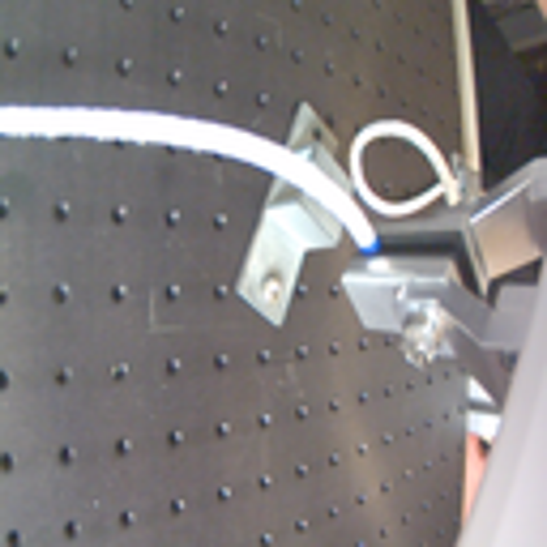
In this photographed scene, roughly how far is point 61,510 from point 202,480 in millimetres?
64

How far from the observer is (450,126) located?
32.9 centimetres

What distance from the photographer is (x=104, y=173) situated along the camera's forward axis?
0.173 metres

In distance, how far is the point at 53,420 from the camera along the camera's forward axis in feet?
0.520

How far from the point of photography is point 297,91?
23.4 cm

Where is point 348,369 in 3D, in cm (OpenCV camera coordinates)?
(4.4, 3.9, 25.3)

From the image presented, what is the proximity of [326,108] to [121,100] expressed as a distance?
0.385 ft

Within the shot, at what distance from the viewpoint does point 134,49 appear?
0.592 feet

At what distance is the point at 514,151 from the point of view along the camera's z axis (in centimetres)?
84.7

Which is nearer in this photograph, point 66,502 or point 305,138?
point 66,502

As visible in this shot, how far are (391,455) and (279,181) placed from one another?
0.498 feet

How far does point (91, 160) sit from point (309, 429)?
5.82 inches

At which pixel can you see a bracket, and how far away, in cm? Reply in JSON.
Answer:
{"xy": [284, 215], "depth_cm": 21.2}

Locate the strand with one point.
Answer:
(258, 160)

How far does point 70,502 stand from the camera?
0.161 meters

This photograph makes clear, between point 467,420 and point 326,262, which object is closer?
point 326,262

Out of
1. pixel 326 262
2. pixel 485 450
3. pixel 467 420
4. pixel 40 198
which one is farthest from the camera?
pixel 485 450

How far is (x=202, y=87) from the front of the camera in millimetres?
200

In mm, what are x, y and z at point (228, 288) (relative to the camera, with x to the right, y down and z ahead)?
(-19, 4, 207)
